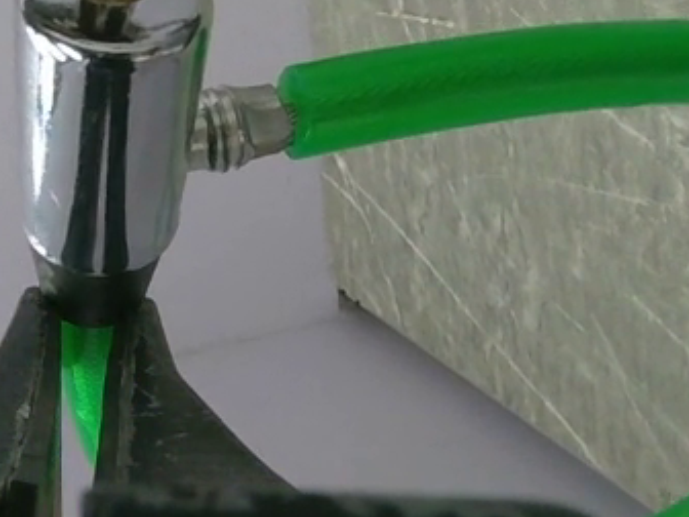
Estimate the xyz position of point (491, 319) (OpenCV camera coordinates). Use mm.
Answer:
(104, 44, 703)

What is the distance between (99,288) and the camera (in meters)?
0.120

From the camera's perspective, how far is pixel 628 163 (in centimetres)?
54.6

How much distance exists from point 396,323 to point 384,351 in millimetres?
55

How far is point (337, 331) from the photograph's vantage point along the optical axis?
3.031ft

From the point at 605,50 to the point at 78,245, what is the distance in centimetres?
7.7

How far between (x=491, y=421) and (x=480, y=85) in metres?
0.662

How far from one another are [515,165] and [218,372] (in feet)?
1.185

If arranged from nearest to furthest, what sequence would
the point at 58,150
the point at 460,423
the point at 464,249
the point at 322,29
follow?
1. the point at 58,150
2. the point at 464,249
3. the point at 460,423
4. the point at 322,29

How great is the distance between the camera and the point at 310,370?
852mm

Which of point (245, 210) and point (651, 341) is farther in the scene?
point (245, 210)

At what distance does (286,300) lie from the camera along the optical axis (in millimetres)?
935

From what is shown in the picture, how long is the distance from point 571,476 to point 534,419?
45 millimetres

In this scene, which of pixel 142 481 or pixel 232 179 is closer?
pixel 142 481

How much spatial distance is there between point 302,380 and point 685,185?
16.37 inches

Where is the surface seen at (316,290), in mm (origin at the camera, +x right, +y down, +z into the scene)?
(-32, 33, 948)

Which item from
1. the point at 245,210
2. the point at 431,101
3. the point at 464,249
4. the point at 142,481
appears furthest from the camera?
the point at 245,210

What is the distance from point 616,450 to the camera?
0.620 meters

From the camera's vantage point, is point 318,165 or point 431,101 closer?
point 431,101

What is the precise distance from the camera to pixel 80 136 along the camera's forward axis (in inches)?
3.88

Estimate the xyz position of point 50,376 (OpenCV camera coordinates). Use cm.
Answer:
(-3.5, 1.4, 10.1)

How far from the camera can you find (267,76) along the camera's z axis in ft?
2.763

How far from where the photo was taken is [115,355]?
0.114 meters
